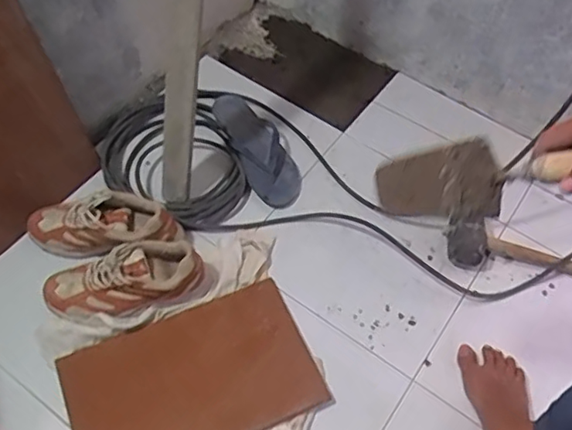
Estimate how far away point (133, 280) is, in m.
0.960
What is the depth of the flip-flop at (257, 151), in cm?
123.2
